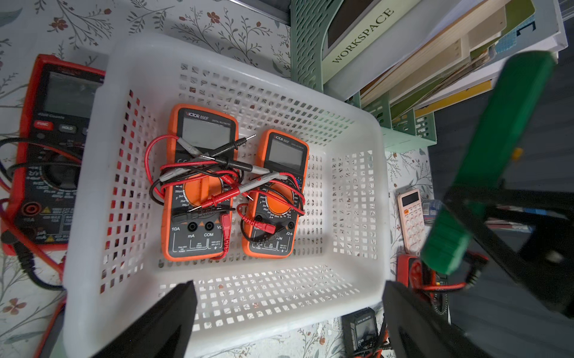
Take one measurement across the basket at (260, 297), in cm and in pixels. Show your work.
Actual size: about 35.2 cm
Edges: (77, 195), (388, 195)
Size in pixels = 388 - 77 = 311 px
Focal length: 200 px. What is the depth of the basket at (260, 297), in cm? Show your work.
Depth = focal length * actual size / size in pixels = 200 * 35.2 / 311 = 22.6 cm
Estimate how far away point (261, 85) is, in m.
0.233
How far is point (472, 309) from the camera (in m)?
0.563
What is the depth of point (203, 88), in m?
0.224
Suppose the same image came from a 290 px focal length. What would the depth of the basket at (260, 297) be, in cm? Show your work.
Depth = focal length * actual size / size in pixels = 290 * 35.2 / 311 = 32.8 cm
